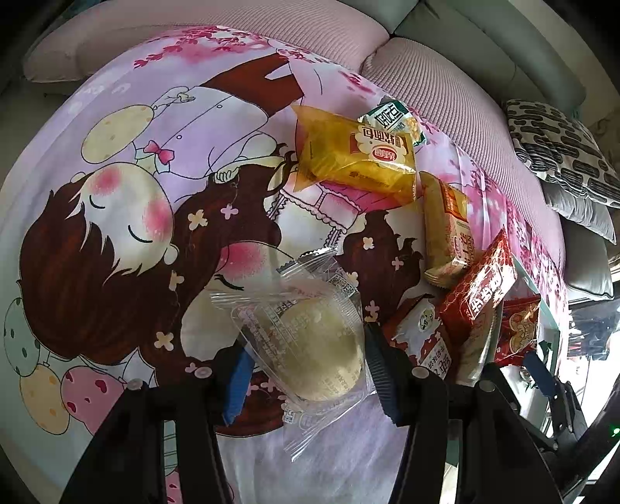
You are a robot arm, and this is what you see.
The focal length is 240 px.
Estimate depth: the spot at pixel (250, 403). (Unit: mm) 125 mm, roughly.
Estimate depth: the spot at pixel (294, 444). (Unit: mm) 125 mm, roughly.
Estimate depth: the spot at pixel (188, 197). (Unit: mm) 136 mm, roughly.
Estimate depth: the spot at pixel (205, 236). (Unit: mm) 138 mm, roughly.
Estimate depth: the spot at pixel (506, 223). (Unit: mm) 258 mm, roughly.
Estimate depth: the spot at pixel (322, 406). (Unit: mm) 120 mm, roughly.
